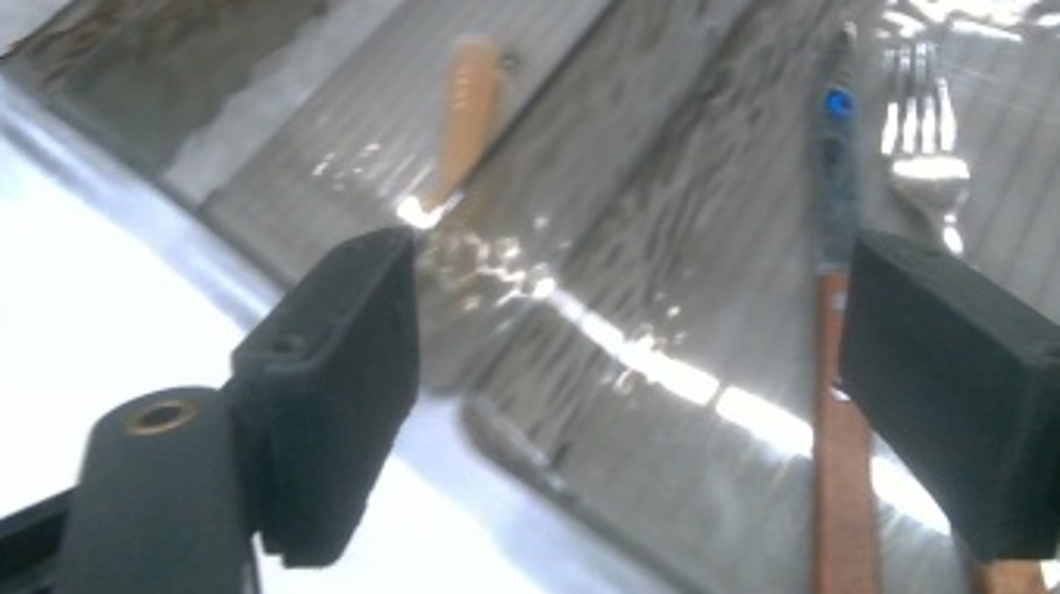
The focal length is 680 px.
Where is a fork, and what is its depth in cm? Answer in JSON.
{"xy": [930, 170], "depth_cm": 23.2}
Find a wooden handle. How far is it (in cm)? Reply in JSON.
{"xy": [848, 561], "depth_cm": 17.5}
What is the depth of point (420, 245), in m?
0.167
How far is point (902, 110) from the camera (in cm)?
24.6
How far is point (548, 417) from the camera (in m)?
0.186
